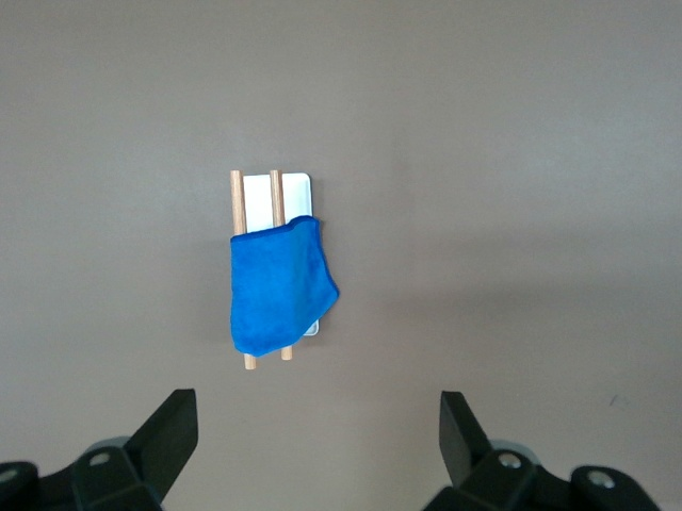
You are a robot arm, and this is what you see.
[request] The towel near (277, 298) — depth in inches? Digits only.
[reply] 20.3
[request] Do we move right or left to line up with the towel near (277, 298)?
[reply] left
